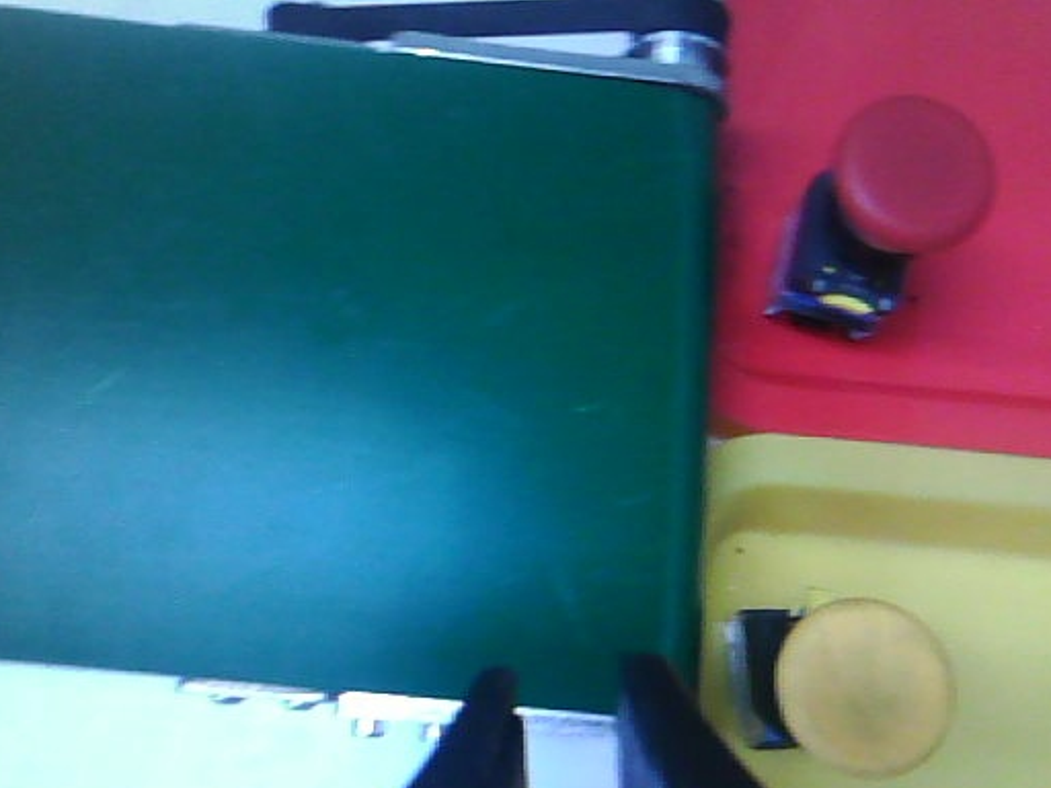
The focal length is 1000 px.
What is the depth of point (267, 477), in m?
0.228
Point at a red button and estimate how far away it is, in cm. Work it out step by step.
Position in the image: (912, 163)
Opposite edges: (834, 175), (992, 175)
Size in pixels = 992 − 834 = 158 px
Real size ≈ 3.9 cm
Distance from the camera = focal length × real size ÷ size in pixels = 1000 × 3.9 ÷ 158 = 24.7 cm
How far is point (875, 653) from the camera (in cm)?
22.4
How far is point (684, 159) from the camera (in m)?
0.248
